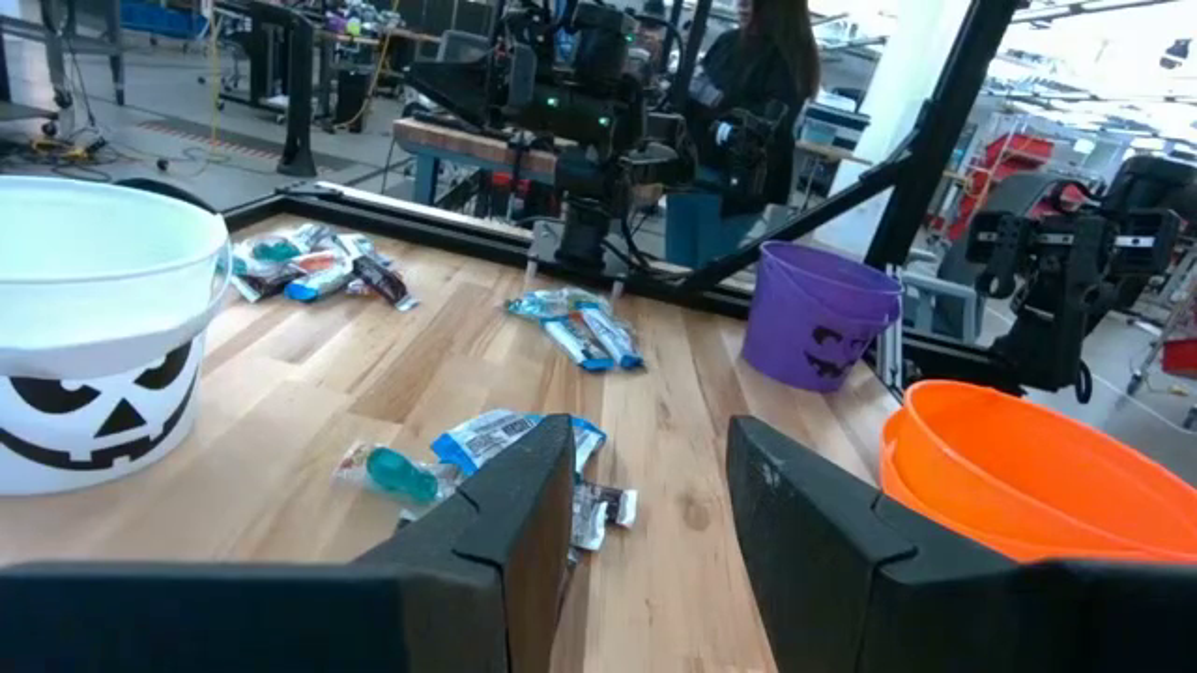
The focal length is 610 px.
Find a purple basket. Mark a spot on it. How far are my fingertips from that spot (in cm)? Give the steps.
Where the fingertips would meet: at (658, 447), depth ≈ 11.0 cm
Purple basket: at (825, 300), depth ≈ 57.6 cm
Forward = object depth - fingertip depth = 57.6 - 11.0 = 46.6 cm
Right of the fingertips ≈ 20.3 cm
Down from the fingertips ≈ -5.9 cm
Total distance = √(forward² + right² + down²) = √(46.6² + 20.3² + (-5.9)²) = 51.2 cm
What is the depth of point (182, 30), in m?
4.92
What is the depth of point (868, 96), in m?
4.53
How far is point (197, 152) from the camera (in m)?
3.98
